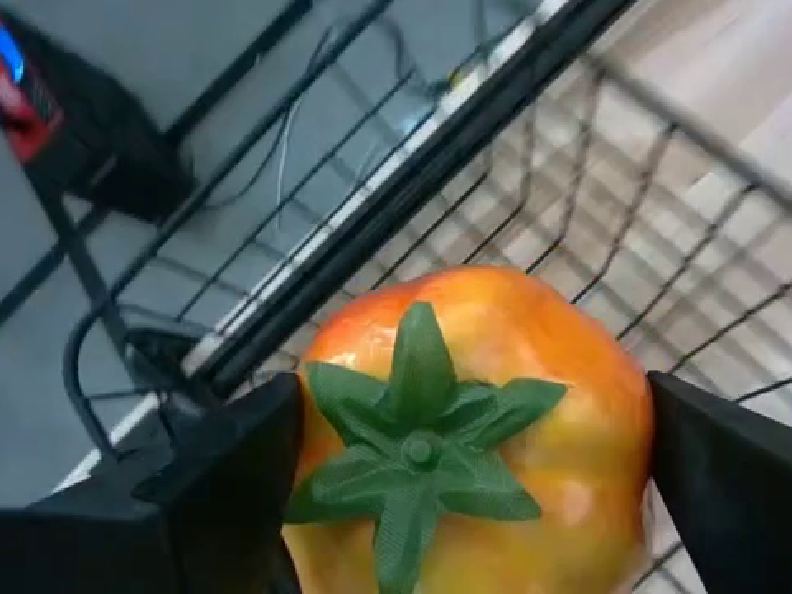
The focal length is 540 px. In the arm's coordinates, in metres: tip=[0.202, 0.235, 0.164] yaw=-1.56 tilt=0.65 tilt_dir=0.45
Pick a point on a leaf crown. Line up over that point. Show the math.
Leaf crown: pixel (418, 433)
Going straight down, the gripper lands at: (474, 395)
Error right in the picture: about -0.005 m
Error up in the picture: about -0.008 m
Picture right, in the arm's axes = (cos(yaw), sin(yaw)) = (cos(-1.56), sin(-1.56)) = (0.011, -1.000)
Picture up, in the arm's axes = (-sin(yaw), cos(yaw)) = (1.000, 0.011)
Move = error right * picture right + error up * picture up = -0.005 * (0.011, -1.000) + (-0.008) * (1.000, 0.011) = (-0.008, 0.005) m
Target = tip + move = (0.202, 0.235) + (-0.008, 0.005) = (0.194, 0.240) m
Length of the move = sqrt((-0.008)^2 + 0.005^2) = 0.009 m
Lined up before moving (within 0.02 m)? 0.009 < 0.02, so yes
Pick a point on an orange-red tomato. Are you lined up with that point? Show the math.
Orange-red tomato: pixel (461, 438)
Going straight down, the gripper lands at: (474, 395)
Error right in the picture: about 0.002 m
Error up in the picture: about -0.008 m
Picture right, in the arm's axes = (cos(yaw), sin(yaw)) = (cos(-1.56), sin(-1.56)) = (0.011, -1.000)
Picture up, in the arm's axes = (-sin(yaw), cos(yaw)) = (1.000, 0.011)
Move = error right * picture right + error up * picture up = 0.002 * (0.011, -1.000) + (-0.008) * (1.000, 0.011) = (-0.008, -0.002) m
Target = tip + move = (0.202, 0.235) + (-0.008, -0.002) = (0.194, 0.233) m
Length of the move = sqrt((-0.008)^2 + (-0.002)^2) = 0.008 m
Lined up (within 0.02 m)? 0.008 < 0.02, so yes
